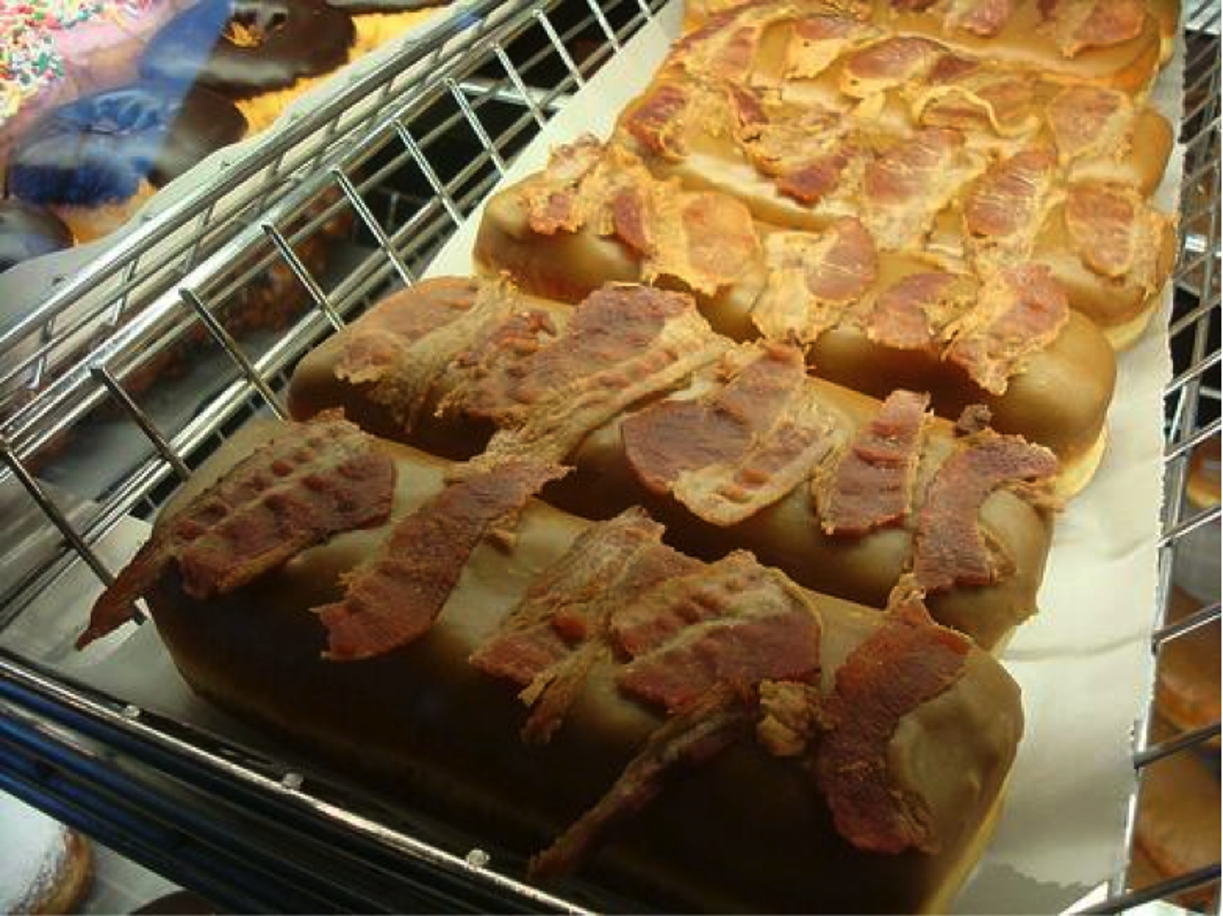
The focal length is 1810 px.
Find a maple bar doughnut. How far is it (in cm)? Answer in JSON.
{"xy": [702, 441], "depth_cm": 35.1}
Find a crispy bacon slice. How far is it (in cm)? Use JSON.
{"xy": [258, 515], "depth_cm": 33.4}
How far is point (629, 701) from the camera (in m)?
0.305
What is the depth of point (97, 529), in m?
0.370
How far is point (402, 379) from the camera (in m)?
0.372
